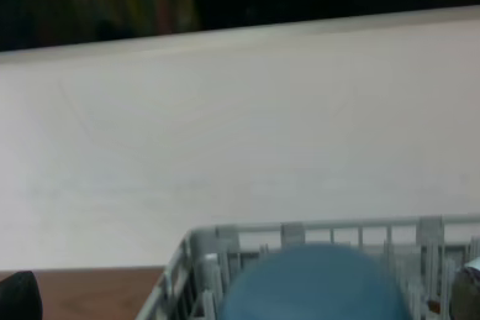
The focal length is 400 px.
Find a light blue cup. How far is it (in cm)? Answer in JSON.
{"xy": [315, 307], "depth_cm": 36.3}
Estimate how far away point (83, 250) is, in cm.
69.6
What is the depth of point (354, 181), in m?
0.625
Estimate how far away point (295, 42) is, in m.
0.586
